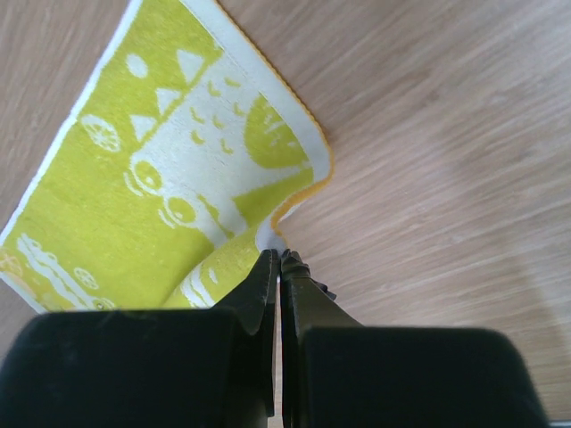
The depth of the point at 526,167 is 181 millimetres.
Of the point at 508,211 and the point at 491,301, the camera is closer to the point at 508,211.
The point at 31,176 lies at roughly 325 millimetres from the camera.
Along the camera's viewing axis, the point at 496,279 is 223 millimetres out.
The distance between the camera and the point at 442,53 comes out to 166 millimetres.
